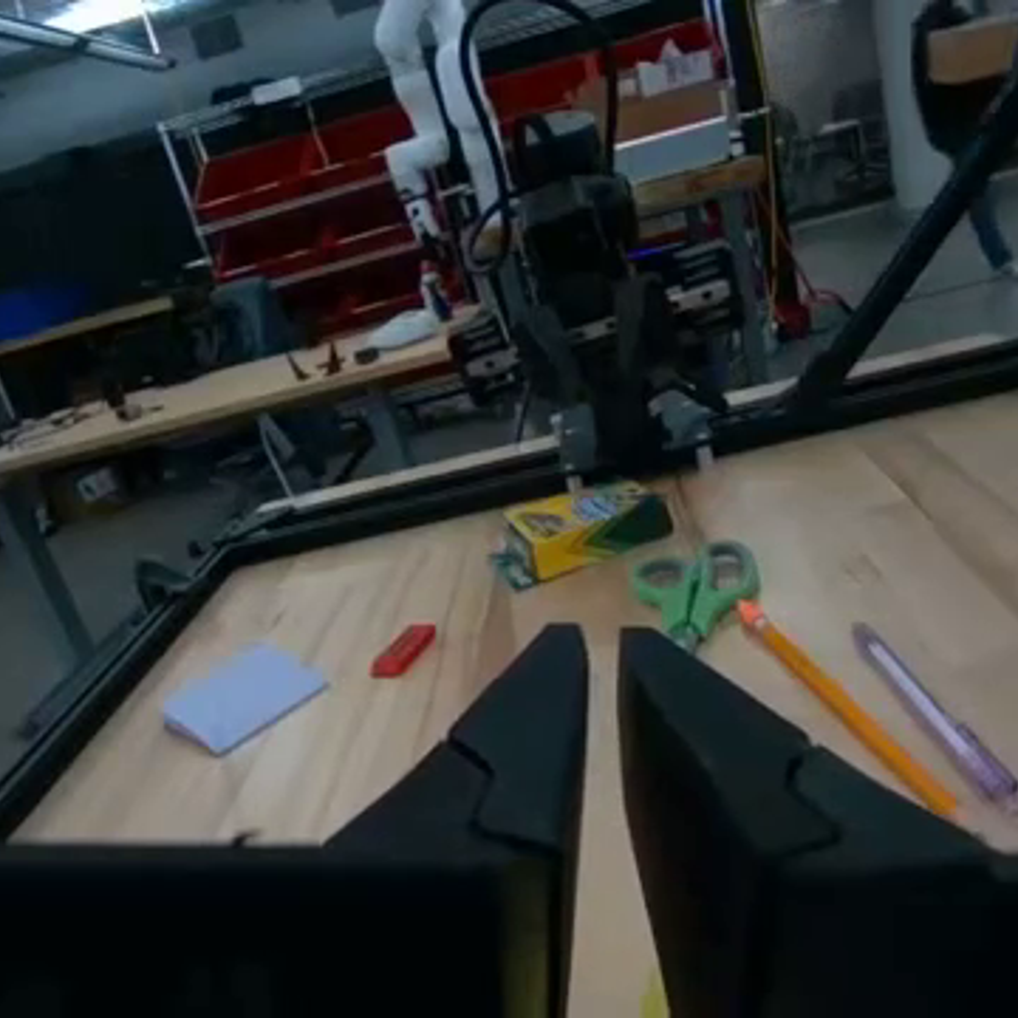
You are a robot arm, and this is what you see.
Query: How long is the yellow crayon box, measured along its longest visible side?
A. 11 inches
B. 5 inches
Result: B.
